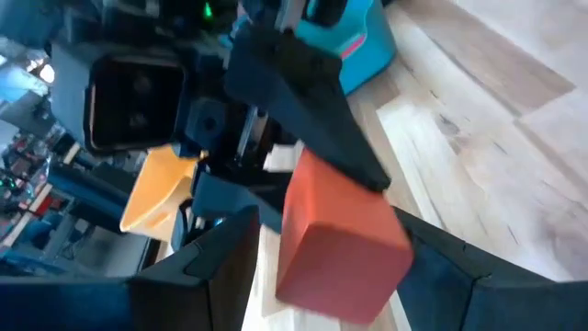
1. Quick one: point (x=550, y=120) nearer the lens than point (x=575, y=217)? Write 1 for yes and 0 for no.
0
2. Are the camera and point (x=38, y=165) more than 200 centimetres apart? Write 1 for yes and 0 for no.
1
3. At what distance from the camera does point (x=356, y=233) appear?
7.3 centimetres, roughly.
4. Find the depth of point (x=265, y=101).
Somewhere near 12.2 centimetres.
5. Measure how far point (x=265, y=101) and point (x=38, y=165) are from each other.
My estimate is 427.2 centimetres.
